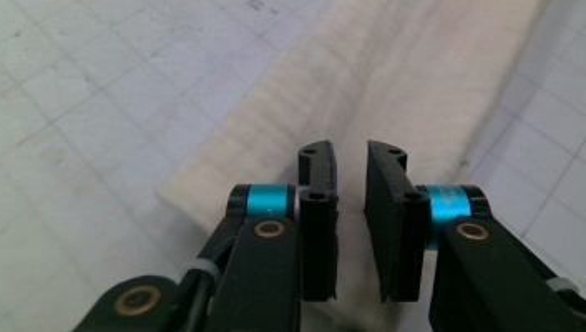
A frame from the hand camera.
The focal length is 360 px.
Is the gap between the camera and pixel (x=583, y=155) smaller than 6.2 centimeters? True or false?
False.
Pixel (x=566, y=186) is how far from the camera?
11.9 centimeters.
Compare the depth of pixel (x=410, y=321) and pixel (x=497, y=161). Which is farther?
Pixel (x=497, y=161).
